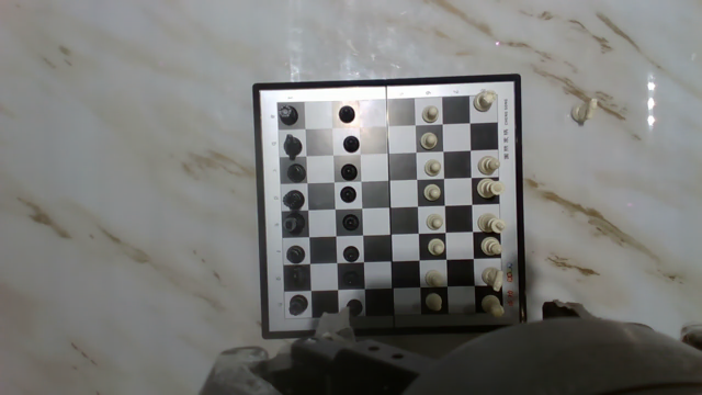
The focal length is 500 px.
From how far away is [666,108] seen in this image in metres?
0.421

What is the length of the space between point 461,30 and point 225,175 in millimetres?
234

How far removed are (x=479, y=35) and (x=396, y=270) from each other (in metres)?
0.210

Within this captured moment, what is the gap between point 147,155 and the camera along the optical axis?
0.423m

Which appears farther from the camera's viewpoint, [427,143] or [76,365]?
[76,365]

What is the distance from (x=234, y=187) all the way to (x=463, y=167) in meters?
0.194

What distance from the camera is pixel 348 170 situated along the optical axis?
15.98 inches

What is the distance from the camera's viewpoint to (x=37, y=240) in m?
0.425

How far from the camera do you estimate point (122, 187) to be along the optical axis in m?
0.424

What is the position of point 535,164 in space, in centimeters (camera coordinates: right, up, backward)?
(15.1, 3.1, -42.2)

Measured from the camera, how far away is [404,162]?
1.339 ft

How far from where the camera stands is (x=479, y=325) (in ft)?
1.345

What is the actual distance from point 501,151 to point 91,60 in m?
0.352

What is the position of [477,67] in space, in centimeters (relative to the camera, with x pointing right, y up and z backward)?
(10.1, 11.3, -42.1)

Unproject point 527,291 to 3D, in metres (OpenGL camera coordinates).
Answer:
(0.143, -0.077, -0.423)

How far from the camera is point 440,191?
0.404 m

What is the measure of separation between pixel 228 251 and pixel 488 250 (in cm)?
21.8

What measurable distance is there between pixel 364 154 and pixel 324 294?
12.1 centimetres

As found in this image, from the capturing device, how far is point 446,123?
16.04 inches
